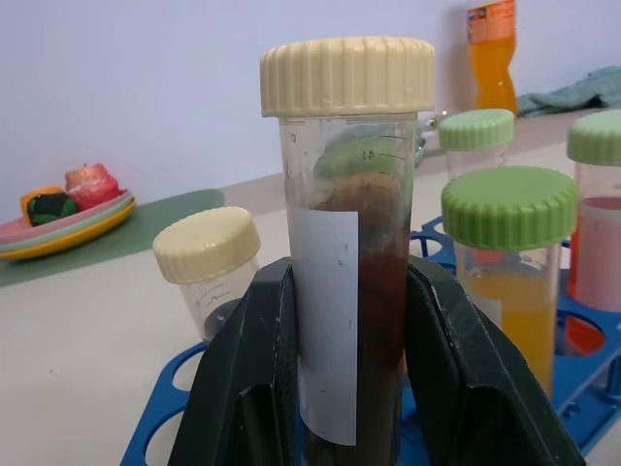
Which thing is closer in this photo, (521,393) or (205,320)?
(521,393)

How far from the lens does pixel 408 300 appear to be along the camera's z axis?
0.271 ft

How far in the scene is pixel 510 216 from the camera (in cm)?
9.3

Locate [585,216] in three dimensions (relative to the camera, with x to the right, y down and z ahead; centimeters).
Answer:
(10.8, -0.7, 14.9)

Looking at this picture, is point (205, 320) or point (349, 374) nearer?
point (349, 374)

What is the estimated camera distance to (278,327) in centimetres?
6.7

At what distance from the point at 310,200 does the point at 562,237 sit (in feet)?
0.23

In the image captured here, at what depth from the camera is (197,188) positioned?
0.67m

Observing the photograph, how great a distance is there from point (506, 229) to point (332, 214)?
0.05m

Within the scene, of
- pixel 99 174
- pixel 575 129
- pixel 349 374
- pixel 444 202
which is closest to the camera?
pixel 349 374

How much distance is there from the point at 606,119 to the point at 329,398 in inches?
5.50

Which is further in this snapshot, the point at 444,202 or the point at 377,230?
the point at 444,202

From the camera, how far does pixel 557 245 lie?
10.3 centimetres

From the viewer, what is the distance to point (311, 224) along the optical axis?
0.07m

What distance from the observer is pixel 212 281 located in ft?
0.42

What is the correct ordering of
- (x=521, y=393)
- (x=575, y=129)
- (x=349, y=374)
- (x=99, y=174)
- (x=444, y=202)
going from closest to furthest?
(x=521, y=393), (x=349, y=374), (x=444, y=202), (x=575, y=129), (x=99, y=174)

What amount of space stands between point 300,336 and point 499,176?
7.5 cm

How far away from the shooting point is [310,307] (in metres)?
0.08

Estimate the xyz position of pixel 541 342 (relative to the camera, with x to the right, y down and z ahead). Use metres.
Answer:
(0.073, 0.033, 0.119)

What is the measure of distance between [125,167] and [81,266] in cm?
23.3

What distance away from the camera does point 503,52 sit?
54.2 cm

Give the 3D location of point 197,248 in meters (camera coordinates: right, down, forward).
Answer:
(-0.035, 0.004, 0.124)

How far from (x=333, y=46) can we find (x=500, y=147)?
0.494 ft
